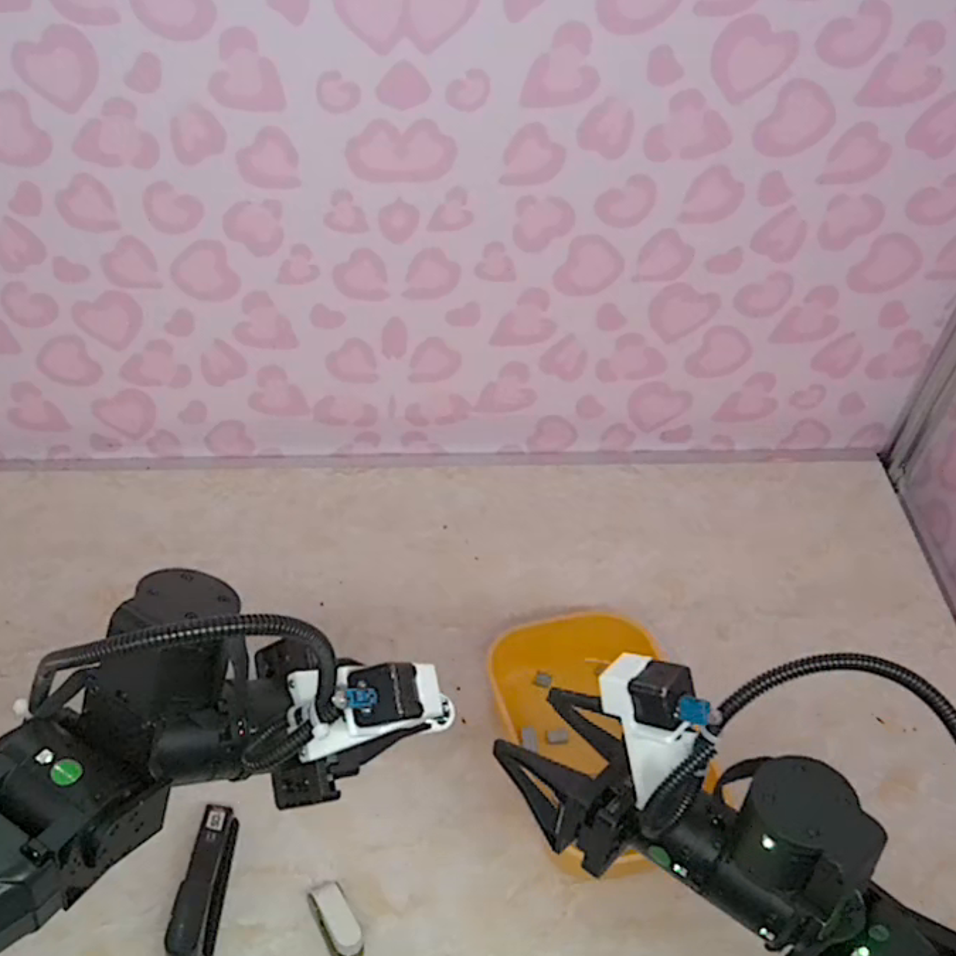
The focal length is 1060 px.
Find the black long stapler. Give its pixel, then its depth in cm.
(200, 894), 86.8 cm
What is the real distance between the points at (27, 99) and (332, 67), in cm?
27.3
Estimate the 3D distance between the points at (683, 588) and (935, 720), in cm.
53.5
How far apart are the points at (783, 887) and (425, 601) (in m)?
0.561
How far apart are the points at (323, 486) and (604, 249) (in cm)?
39.5
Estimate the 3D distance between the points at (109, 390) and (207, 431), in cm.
12.2
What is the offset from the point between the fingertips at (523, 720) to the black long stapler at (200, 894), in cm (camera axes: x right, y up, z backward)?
-24.2, -16.3, -13.2
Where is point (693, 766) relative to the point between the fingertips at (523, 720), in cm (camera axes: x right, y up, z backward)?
7.6, -0.7, 12.5
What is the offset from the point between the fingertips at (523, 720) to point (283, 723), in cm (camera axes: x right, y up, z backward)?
-16.0, 1.7, 11.9
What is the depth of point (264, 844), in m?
0.941
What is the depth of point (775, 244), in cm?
106.3
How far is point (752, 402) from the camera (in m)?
1.213
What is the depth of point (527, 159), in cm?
99.5
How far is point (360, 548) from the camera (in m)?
1.168
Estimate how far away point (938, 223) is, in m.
1.040
